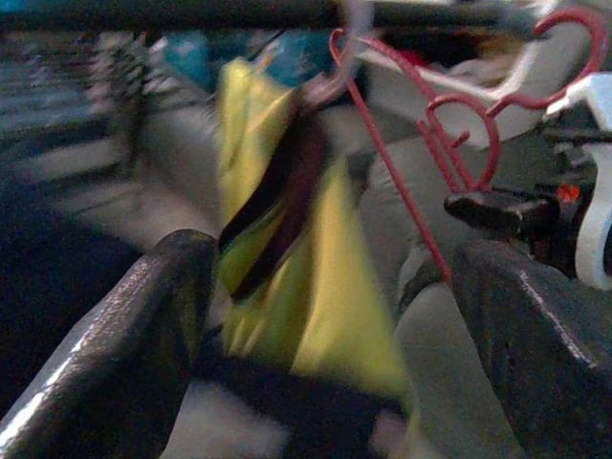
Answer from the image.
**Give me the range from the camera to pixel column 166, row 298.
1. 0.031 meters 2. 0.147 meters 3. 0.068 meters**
3

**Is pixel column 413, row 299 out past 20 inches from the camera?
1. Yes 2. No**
1

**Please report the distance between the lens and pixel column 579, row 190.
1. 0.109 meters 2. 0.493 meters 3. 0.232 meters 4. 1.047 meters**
3

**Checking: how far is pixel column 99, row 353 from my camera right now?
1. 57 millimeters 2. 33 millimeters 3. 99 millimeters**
1

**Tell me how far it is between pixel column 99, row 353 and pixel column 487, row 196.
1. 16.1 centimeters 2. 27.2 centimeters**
2

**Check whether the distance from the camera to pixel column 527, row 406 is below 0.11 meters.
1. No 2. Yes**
2

